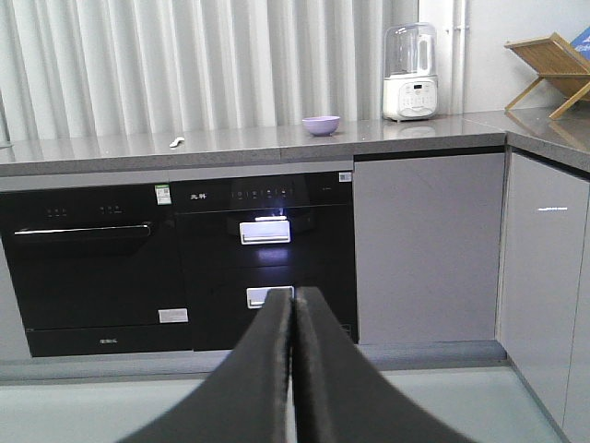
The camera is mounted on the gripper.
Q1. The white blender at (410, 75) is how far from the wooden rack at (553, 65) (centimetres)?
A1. 50

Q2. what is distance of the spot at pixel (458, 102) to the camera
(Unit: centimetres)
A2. 192

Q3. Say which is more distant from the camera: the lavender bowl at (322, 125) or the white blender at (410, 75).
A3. white blender

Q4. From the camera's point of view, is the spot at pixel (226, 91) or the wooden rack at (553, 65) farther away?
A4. spot at pixel (226, 91)

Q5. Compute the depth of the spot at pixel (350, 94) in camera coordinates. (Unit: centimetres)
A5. 197

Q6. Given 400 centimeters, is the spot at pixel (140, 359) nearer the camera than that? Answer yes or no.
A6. Yes

